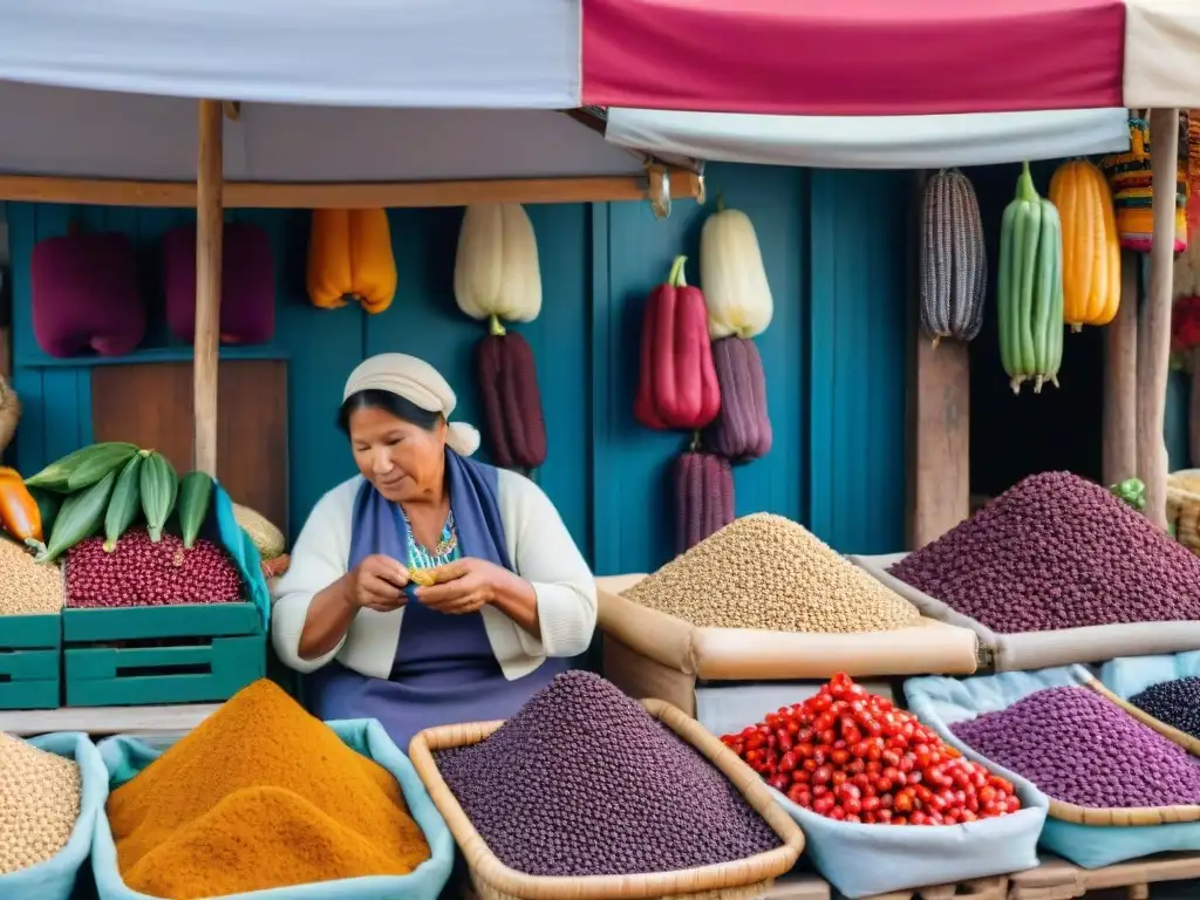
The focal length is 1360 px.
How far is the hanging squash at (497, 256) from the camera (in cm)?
415.6
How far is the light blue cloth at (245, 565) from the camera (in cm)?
253.9
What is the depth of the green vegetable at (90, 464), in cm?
262.9
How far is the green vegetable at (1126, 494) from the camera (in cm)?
332.0
